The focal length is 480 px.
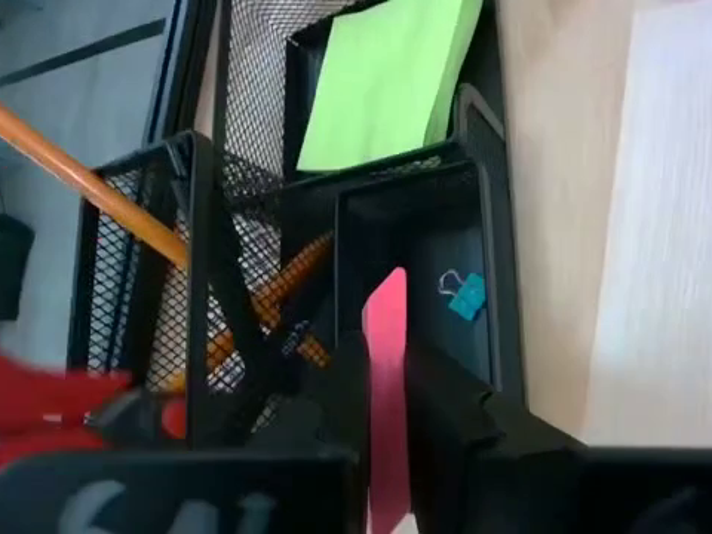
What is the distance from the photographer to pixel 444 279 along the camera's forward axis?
17.5cm

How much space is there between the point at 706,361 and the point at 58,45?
111.58 inches

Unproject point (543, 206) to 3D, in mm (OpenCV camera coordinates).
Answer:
(65, -21, 167)

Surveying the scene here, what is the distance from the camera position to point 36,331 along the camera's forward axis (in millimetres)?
1972

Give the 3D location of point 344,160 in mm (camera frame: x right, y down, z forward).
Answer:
(-5, -44, 202)

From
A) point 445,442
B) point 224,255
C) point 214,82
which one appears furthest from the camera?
point 214,82

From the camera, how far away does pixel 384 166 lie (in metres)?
0.16

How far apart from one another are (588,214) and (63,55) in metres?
2.70

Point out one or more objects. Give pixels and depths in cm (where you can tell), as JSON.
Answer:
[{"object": "black mesh organizer", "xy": [309, 236]}, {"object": "tiny blue clip", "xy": [465, 294], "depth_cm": 17.0}, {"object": "pink strip", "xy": [386, 387], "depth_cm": 8.7}]

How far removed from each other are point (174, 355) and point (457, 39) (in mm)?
207

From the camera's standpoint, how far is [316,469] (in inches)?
1.34

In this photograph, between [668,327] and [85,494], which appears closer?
[85,494]

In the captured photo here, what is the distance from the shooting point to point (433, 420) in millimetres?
70

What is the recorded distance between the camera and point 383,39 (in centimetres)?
19.7

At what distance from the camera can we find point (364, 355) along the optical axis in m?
0.09

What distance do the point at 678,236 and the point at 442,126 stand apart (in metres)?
0.08

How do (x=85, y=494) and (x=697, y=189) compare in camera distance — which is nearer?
(x=85, y=494)

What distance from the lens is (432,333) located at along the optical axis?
0.17 m
